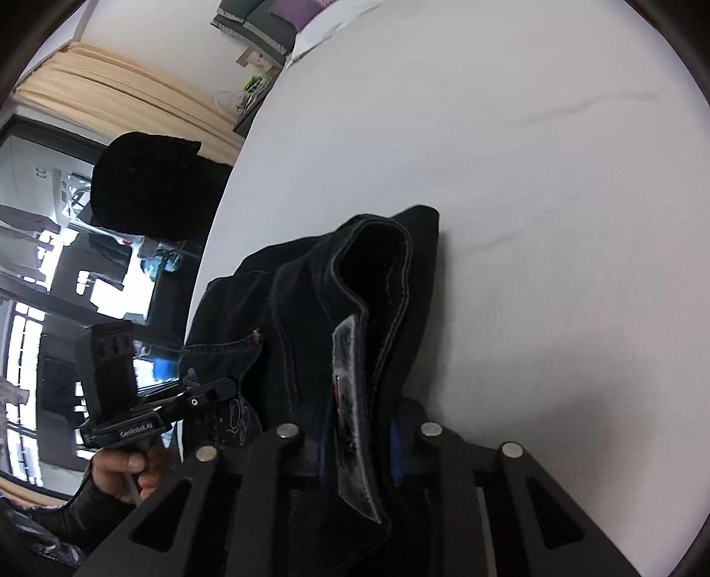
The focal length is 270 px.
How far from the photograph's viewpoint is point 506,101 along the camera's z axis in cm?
12.8

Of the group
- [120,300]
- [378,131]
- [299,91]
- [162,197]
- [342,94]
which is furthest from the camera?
[120,300]

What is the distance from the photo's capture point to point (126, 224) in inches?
37.32

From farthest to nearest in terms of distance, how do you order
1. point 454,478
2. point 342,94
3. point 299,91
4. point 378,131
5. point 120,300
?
point 120,300 → point 299,91 → point 342,94 → point 378,131 → point 454,478

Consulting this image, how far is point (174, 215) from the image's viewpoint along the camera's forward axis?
109.3 cm

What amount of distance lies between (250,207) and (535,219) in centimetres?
38.6

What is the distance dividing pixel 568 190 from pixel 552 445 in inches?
4.60

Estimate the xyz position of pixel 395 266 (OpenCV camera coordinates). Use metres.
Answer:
(0.018, -0.018, 0.124)

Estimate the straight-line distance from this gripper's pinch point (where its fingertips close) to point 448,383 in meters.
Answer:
0.043

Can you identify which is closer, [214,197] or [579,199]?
[579,199]

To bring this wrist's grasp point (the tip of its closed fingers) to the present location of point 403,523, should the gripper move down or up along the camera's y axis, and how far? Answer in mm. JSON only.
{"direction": "down", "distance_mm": 56}

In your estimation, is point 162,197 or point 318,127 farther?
point 162,197

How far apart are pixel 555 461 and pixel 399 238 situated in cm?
12.0

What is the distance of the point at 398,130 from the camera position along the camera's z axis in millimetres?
195

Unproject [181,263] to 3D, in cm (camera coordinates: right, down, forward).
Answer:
(-107.1, -26.7, 142.0)

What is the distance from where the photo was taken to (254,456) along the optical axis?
6.8 centimetres

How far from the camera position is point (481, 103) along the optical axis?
14.3 cm

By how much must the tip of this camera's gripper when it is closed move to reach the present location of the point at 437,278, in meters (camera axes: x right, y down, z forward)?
(0.041, -0.051, 0.007)

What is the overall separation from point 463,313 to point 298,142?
0.352 metres

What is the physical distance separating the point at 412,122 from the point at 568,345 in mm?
200

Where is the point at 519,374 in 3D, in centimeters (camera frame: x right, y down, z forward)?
(6.7, 2.8, 9.6)

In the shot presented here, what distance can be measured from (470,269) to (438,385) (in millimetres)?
58

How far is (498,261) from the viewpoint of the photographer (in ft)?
0.381

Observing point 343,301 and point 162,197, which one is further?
point 162,197

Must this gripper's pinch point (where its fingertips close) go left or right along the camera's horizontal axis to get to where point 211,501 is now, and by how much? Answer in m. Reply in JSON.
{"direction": "left", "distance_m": 0.040}

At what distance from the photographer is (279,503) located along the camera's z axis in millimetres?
55

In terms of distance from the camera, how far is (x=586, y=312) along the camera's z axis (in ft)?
0.268
